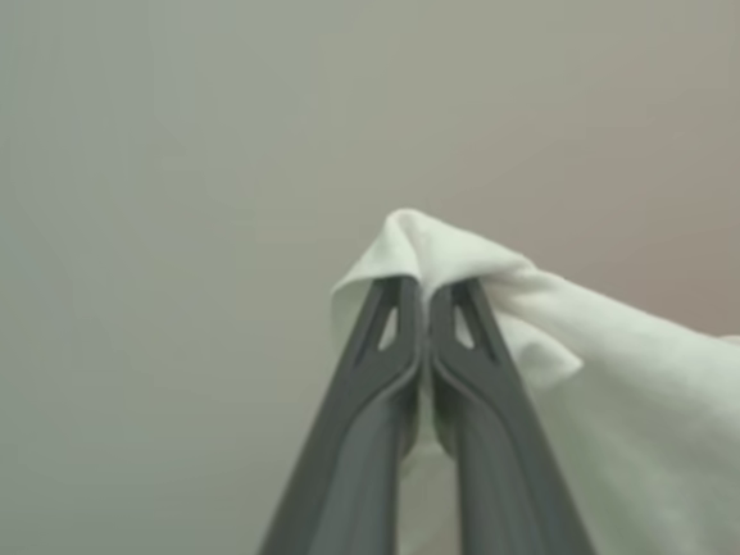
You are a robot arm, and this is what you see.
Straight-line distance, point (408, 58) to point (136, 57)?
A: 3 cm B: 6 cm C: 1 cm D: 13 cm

D

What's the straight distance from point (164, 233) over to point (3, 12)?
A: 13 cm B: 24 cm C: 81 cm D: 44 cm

A

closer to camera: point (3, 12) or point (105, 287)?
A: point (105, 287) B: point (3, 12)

B

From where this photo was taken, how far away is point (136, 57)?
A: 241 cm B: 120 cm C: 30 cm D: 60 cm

C

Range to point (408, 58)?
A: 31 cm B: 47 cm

A

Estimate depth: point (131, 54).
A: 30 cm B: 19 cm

A

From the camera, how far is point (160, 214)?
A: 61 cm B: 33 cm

B

